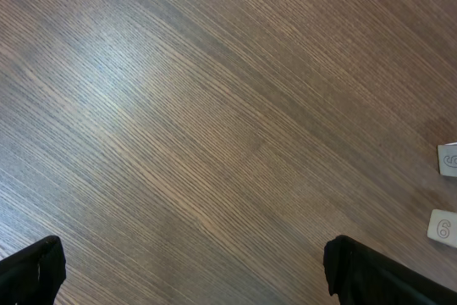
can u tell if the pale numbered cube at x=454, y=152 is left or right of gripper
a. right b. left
a. right

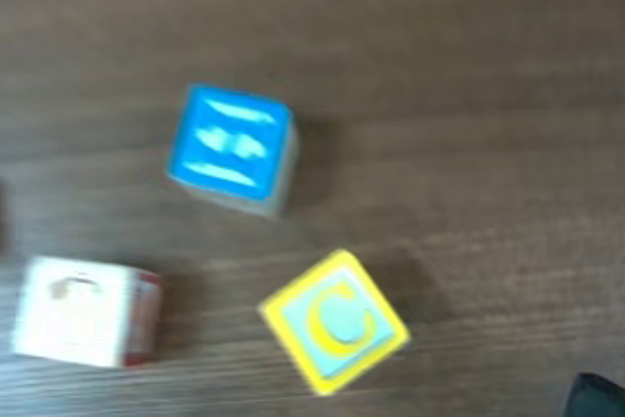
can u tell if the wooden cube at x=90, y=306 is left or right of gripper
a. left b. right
a. left

